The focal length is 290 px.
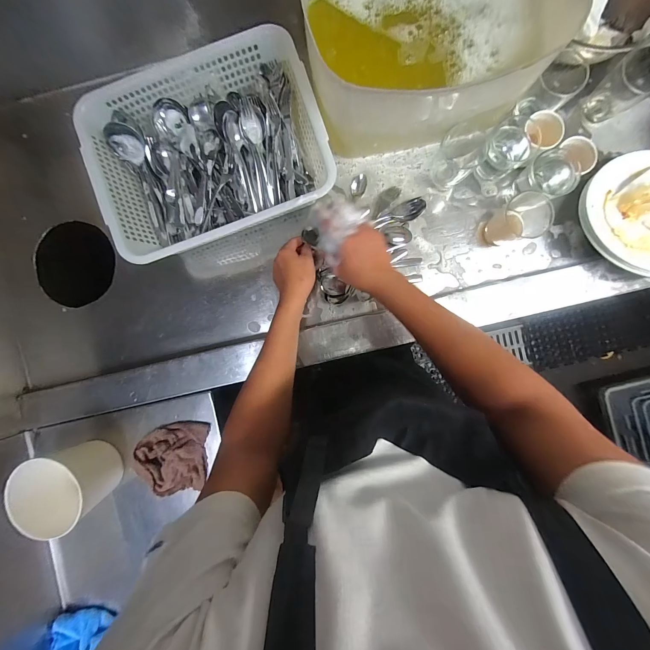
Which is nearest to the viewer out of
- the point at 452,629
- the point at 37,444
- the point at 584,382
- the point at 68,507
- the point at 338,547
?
the point at 452,629

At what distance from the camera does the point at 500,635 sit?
0.480 ft

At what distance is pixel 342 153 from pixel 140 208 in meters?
0.41

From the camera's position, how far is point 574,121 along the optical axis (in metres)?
0.58

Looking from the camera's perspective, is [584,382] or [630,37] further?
[584,382]

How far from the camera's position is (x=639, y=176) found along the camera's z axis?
0.52 metres

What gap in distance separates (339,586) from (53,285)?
775mm

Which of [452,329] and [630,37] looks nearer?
[452,329]

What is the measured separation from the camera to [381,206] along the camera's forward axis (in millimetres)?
571

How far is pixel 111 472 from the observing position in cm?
56.3

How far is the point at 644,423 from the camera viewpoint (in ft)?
3.71

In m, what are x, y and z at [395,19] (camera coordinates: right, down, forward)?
(0.118, -0.513, 0.485)

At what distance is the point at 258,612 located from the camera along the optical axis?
0.554 feet

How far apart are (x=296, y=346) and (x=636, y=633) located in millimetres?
410

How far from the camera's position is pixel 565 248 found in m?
0.57

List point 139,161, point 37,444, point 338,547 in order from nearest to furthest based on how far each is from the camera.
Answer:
point 338,547 < point 139,161 < point 37,444

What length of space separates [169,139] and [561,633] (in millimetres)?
753

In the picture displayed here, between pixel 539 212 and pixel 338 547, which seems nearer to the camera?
pixel 338 547

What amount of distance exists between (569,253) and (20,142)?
49.02 inches

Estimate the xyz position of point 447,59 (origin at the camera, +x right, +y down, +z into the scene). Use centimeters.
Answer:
(20.2, -43.9, 47.7)

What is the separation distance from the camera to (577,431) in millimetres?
268

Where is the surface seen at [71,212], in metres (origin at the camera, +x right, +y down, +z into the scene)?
(-0.690, -0.306, 0.786)

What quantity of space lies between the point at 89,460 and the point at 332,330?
0.50 meters
